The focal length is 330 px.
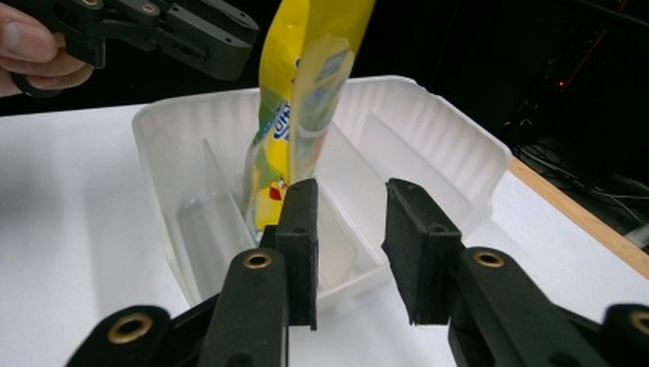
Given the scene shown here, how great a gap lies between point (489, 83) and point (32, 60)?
1.578 metres

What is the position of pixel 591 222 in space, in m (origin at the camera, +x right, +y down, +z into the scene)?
(0.305, 0.045, 0.376)

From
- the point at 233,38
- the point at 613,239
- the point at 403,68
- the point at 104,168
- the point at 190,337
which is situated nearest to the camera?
the point at 190,337

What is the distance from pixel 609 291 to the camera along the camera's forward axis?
287 millimetres

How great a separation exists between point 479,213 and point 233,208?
0.178 m

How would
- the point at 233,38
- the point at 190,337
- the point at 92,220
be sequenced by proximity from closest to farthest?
the point at 190,337, the point at 233,38, the point at 92,220

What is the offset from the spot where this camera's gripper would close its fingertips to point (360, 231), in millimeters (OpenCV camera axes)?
(23, 36, 177)

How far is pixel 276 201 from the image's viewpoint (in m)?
0.178

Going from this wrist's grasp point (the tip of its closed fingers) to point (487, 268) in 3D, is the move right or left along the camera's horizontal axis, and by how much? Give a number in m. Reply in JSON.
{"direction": "right", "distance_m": 0.023}

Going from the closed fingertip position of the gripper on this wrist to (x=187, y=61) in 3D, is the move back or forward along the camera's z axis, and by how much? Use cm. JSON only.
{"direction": "forward", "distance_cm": 5.9}

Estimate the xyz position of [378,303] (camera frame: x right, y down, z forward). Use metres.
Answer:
(0.040, 0.087, 0.239)

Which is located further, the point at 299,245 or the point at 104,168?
the point at 104,168

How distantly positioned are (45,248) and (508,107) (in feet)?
5.216

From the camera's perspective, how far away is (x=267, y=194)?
0.591ft

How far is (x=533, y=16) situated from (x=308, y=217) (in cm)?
155.1

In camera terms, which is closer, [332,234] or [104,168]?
[332,234]

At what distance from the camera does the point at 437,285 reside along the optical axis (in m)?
0.077

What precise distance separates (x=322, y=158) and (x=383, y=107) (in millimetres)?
76

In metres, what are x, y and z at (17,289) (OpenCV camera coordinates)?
(-0.189, 0.066, 0.204)

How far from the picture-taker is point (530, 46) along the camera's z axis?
1.291 m

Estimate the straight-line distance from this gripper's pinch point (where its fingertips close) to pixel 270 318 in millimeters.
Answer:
63

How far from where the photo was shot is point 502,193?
1.184 feet

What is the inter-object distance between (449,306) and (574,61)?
2.003 m

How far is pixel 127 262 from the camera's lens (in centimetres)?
22.9

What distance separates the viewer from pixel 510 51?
4.381 ft

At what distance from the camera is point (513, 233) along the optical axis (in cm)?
31.7

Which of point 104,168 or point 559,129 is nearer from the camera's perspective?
point 104,168
